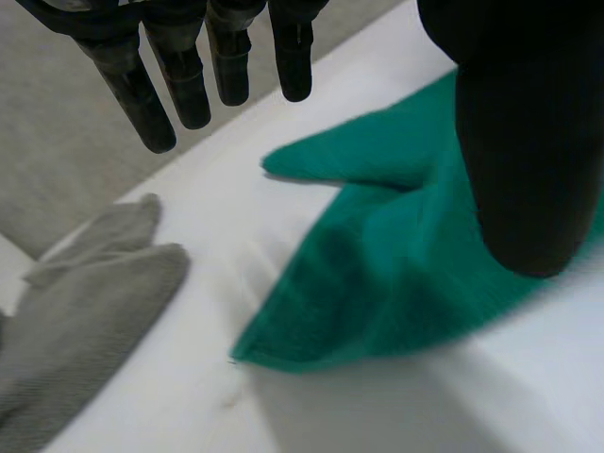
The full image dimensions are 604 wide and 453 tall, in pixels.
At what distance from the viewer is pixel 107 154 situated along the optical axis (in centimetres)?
64.7

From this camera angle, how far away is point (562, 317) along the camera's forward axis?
15.4 cm

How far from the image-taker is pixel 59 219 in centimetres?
65.4

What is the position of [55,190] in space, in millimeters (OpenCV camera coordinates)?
(-427, -68, 634)

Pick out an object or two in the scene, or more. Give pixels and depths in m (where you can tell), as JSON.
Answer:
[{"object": "grey cloth", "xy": [86, 321], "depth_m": 0.288}, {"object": "green towel", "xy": [396, 274]}]

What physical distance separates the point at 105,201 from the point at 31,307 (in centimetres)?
36.2

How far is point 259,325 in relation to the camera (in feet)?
0.78

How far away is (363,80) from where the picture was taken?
1.602ft

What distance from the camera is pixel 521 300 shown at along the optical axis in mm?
168

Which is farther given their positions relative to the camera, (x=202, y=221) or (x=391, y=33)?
(x=391, y=33)

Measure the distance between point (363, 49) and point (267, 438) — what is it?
23.84 inches

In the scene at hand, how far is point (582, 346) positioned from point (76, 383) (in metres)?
0.30

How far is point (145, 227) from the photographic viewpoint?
437 mm

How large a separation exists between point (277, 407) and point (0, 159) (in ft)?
2.13

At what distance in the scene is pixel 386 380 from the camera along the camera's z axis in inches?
6.75

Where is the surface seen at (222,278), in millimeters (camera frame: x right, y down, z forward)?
(-65, 39, 297)

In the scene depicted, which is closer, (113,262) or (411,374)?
(411,374)
